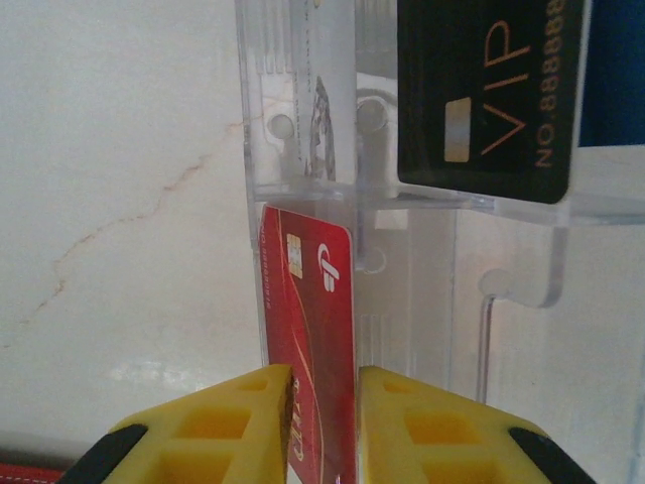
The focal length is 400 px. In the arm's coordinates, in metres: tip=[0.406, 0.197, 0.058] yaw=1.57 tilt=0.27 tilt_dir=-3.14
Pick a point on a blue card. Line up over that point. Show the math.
Blue card: pixel (615, 71)
Where the gripper would land: (326, 383)
Gap right in the picture ≈ 0.037 m
Gap up in the picture ≈ 0.063 m
Picture right, in the arm's axes = (cos(yaw), sin(yaw)) = (cos(1.57), sin(1.57)) = (0.001, 1.000)
Picture up, in the arm's axes = (-sin(yaw), cos(yaw)) = (-1.000, 0.001)
Move = gap right × picture right + gap up × picture up = 0.037 × (0.001, 1.000) + 0.063 × (-1.000, 0.001) = (-0.063, 0.037) m
Goal = tip + move = (0.406, 0.197) + (-0.063, 0.037) = (0.343, 0.234) m
Length of the move = √((-0.063)² + 0.037²) = 0.073 m
Lined up to begin with (within 0.02 m)? 0.073 ≥ 0.02, so no
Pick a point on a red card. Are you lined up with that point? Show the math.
Red card: pixel (307, 292)
Where the gripper would land: (326, 383)
Gap right in the picture ≈ -0.005 m
Gap up in the picture ≈ 0.021 m
Picture right, in the arm's axes = (cos(yaw), sin(yaw)) = (cos(1.57), sin(1.57)) = (0.001, 1.000)
Picture up, in the arm's axes = (-sin(yaw), cos(yaw)) = (-1.000, 0.001)
Move = gap right × picture right + gap up × picture up = -0.005 × (0.001, 1.000) + 0.021 × (-1.000, 0.001) = (-0.021, -0.005) m
Goal = tip + move = (0.406, 0.197) + (-0.021, -0.005) = (0.385, 0.192) m
Length of the move = √((-0.021)² + (-0.005)²) = 0.022 m
Lined up (within 0.02 m)? 0.022 ≥ 0.02, so no
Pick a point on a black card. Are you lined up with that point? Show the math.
Black card: pixel (484, 91)
Where the gripper would land: (326, 383)
Gap right in the picture ≈ 0.024 m
Gap up in the picture ≈ 0.062 m
Picture right, in the arm's axes = (cos(yaw), sin(yaw)) = (cos(1.57), sin(1.57)) = (0.001, 1.000)
Picture up, in the arm's axes = (-sin(yaw), cos(yaw)) = (-1.000, 0.001)
Move = gap right × picture right + gap up × picture up = 0.024 × (0.001, 1.000) + 0.062 × (-1.000, 0.001) = (-0.062, 0.024) m
Goal = tip + move = (0.406, 0.197) + (-0.062, 0.024) = (0.344, 0.221) m
Length of the move = √((-0.062)² + 0.024²) = 0.066 m
Lined up (within 0.02 m)? 0.066 ≥ 0.02, so no
